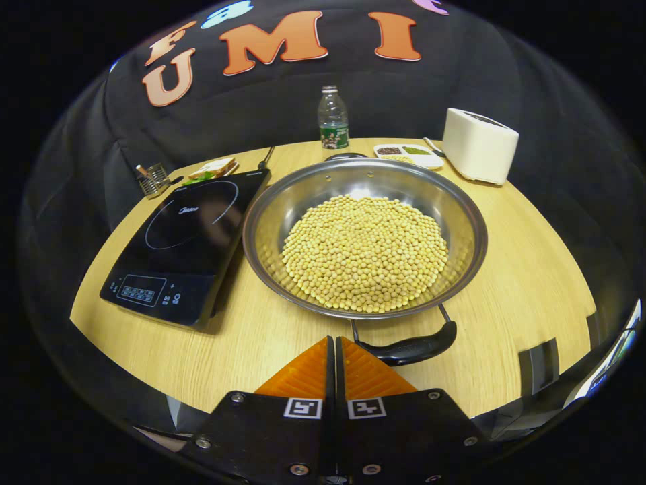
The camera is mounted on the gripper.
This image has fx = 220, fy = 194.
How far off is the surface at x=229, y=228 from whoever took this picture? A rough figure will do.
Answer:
0.26 m
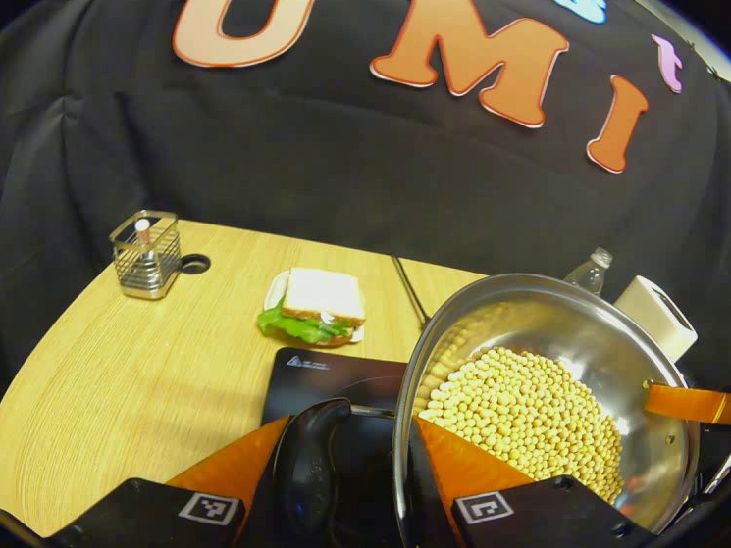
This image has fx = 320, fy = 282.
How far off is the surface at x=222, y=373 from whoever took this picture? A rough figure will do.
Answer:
0.36 m
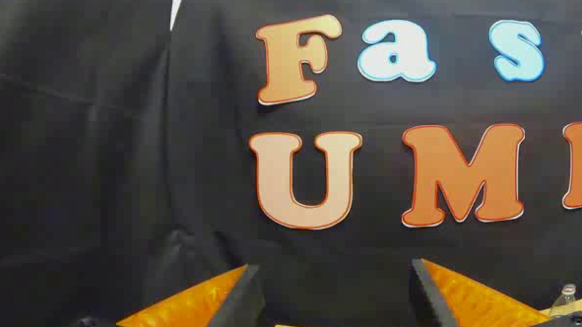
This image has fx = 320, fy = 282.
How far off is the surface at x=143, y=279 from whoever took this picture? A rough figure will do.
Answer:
0.75 m
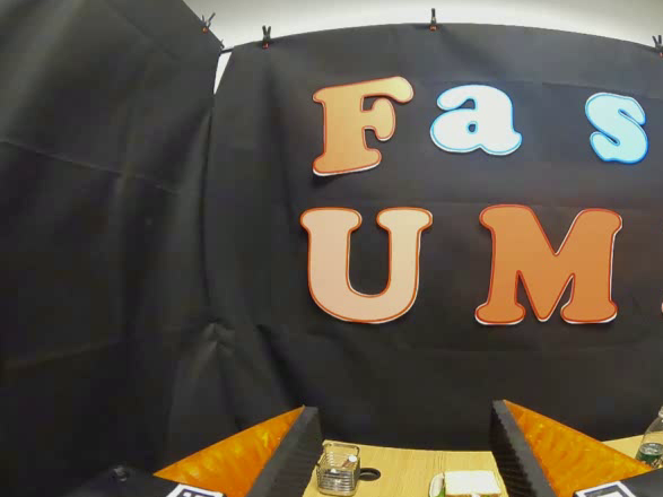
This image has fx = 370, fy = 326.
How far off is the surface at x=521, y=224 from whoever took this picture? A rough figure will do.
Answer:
0.72 m
